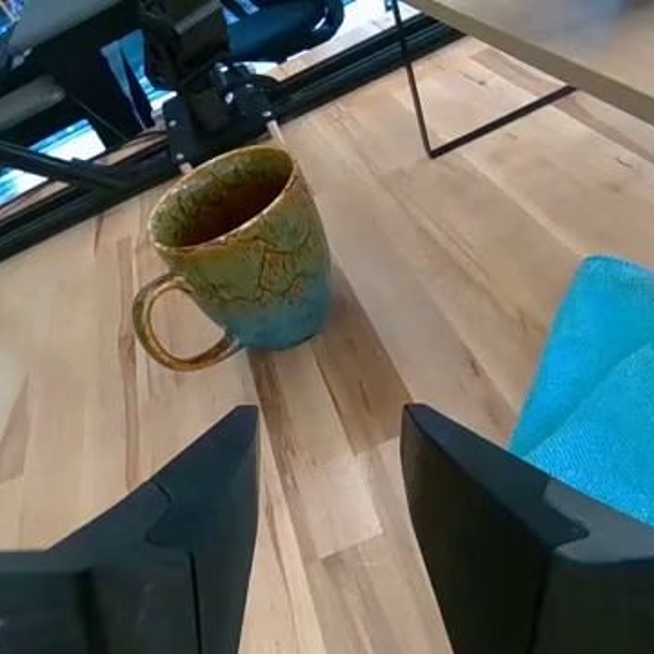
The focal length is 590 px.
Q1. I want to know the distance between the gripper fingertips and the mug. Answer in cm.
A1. 23.7 centimetres

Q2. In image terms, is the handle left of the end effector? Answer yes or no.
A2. yes

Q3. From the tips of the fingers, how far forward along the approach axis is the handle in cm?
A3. 23.3 centimetres

